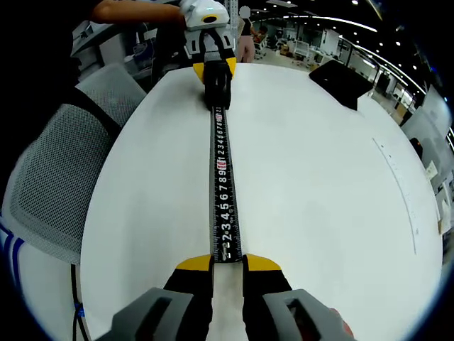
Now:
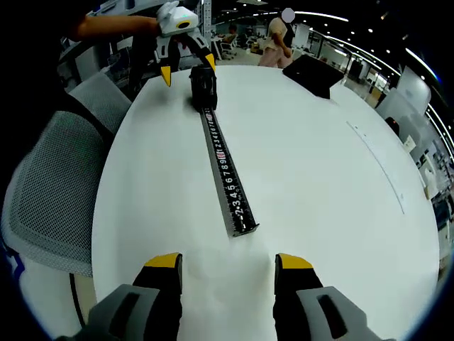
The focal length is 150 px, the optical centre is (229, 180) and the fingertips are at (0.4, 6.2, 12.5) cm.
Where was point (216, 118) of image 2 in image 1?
[225, 120]
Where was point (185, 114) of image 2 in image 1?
[196, 112]
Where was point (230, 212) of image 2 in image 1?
[216, 226]
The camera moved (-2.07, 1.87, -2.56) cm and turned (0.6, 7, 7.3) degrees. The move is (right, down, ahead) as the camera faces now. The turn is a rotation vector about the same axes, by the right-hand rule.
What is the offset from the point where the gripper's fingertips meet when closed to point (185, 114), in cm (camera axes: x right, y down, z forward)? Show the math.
In image 1: (196, 112)
Lens distortion: small
Without the rotation = (196, 112) rotated by (-0.6, -7, -7.3) degrees = (168, 117)
Disparity in x = 168 - 185 = -17 px
Pixels from centre = 168 - 229 = -61 px
Depth = (focal length * move right - pixels from centre * move ahead) / disparity = (150 * (-2.07) - (-61) * (-2.56)) / (-17) = (-310.5 - 156.16) / (-17) = -466.66 / (-17) = 27.5 cm
Right of the camera ≈ -8.8 cm
Down from the camera ≈ -13.2 cm
Offset = (right, down, depth) - fingertips = (-8.8, -13.2, 27.5) - (0.4, 6.2, 12.5) = (-9.2, -19.4, 15.0) cm
Between the fingers? no
